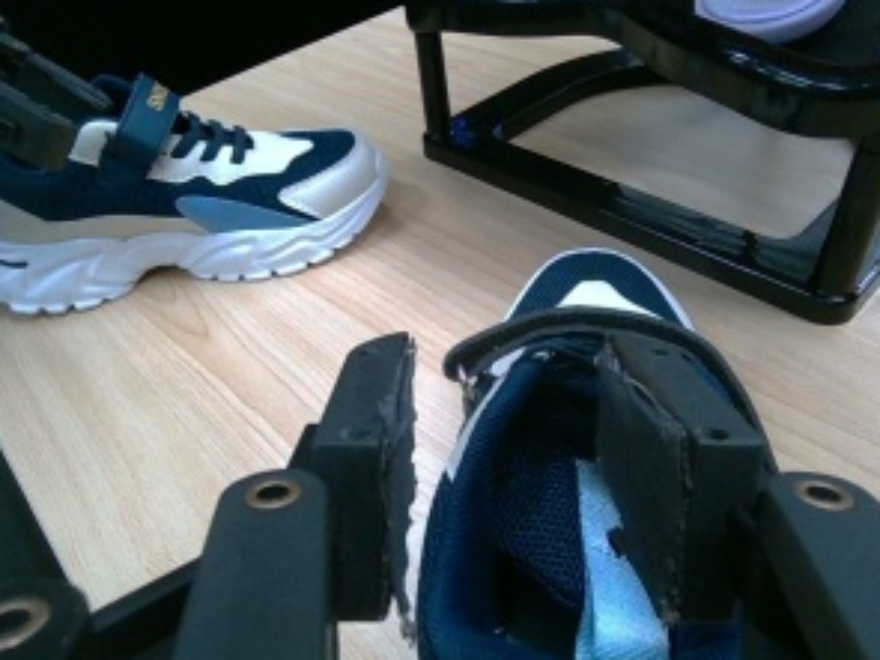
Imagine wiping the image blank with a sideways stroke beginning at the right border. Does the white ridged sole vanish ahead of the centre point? no
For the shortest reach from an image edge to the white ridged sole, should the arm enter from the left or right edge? left
